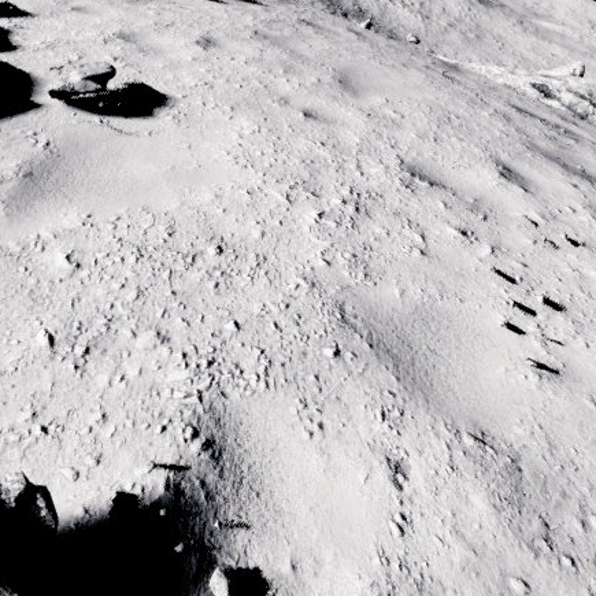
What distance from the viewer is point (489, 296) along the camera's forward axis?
2.97m

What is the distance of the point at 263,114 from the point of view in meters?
4.38

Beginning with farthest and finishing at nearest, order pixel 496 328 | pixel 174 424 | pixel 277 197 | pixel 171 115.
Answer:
1. pixel 171 115
2. pixel 277 197
3. pixel 496 328
4. pixel 174 424

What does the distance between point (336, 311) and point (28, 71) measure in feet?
13.3

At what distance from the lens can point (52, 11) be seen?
555 cm

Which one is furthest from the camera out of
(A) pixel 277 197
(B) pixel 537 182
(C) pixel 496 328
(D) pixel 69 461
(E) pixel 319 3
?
(E) pixel 319 3

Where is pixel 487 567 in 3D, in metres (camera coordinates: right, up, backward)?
(0.68, -0.98, -1.77)

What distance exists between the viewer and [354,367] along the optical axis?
2297mm

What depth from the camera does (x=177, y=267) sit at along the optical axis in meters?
2.52

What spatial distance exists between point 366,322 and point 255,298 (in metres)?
0.64

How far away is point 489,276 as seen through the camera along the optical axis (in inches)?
123

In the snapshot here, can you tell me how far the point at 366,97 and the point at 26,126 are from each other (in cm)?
382

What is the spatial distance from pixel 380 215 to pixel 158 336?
201 cm

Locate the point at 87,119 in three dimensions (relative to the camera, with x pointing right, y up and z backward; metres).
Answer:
(-1.85, 1.56, -3.54)

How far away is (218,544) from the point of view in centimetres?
159

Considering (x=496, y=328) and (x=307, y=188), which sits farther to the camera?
(x=307, y=188)

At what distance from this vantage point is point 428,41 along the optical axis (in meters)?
51.1

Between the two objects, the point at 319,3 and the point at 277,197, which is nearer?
the point at 277,197

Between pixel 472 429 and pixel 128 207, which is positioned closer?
pixel 472 429

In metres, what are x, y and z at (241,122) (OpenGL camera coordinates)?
(-0.56, 1.72, -4.14)

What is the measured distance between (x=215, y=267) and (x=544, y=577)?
2007mm

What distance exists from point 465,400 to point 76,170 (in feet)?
9.56

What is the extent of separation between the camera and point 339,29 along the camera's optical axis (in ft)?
27.2
